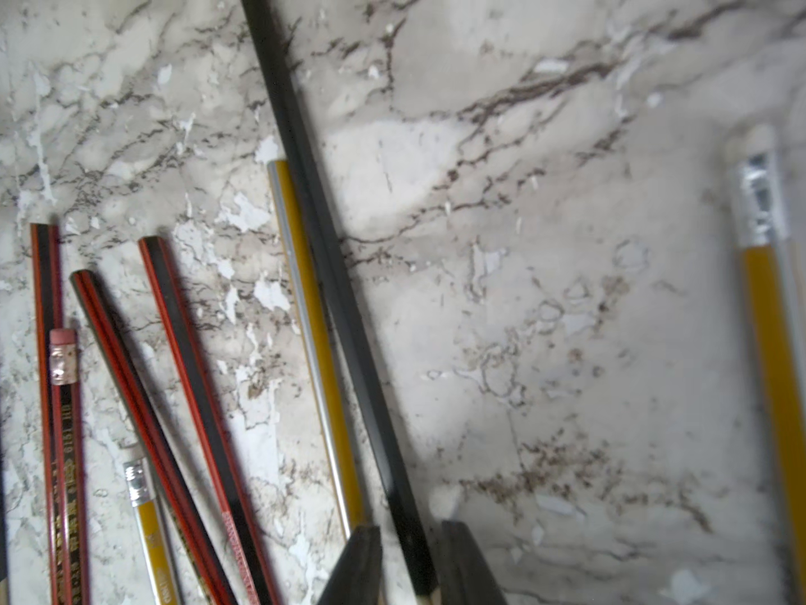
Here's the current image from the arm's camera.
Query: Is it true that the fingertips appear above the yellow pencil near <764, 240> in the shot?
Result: No.
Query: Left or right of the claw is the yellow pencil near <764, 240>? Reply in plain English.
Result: Aligning the TCP with the yellow pencil near <764, 240> requires a shift to the right.
